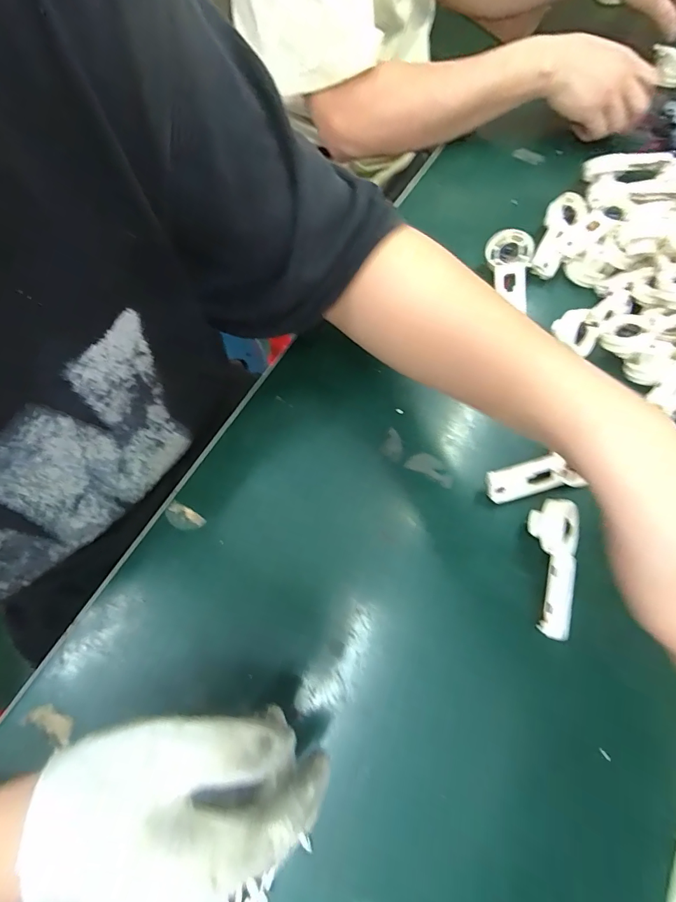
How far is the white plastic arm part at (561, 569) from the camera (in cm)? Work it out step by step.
Endpoints: (554, 499), (547, 637)
Real size: about 9.7 cm
Size in pixels = sqrt((554 - 547)^2 + (637 - 499)^2) = 138 px
Focal length: about 410 px
Distance = focal length * real size / size in pixels = 410 * 9.7 / 138 = 28.8 cm
